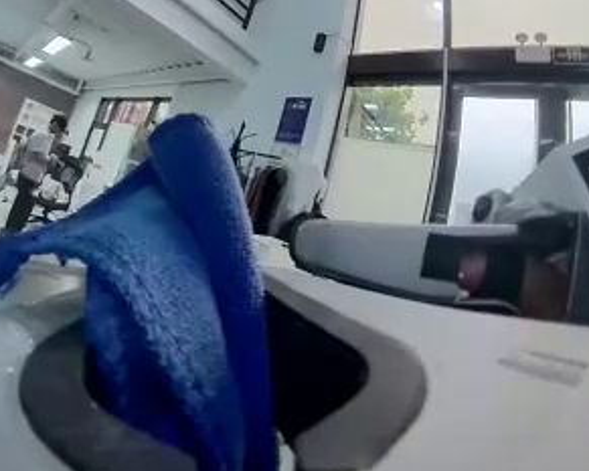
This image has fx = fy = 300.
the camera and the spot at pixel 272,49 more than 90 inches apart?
yes

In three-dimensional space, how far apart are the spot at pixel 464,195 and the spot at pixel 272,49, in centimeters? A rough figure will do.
239 centimeters

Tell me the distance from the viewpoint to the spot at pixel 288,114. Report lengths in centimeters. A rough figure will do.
277 centimeters

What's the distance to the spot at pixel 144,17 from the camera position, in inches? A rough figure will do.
75 inches

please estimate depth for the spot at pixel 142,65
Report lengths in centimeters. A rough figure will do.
389 centimeters

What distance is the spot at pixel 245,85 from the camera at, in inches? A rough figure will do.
120 inches

